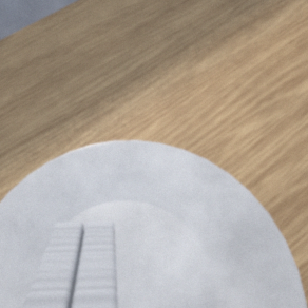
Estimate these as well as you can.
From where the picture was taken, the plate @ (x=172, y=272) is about 22 cm away.
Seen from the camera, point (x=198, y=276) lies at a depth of 22 cm.
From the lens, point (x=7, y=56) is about 37 cm away.
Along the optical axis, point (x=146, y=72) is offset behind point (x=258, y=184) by 8 cm.
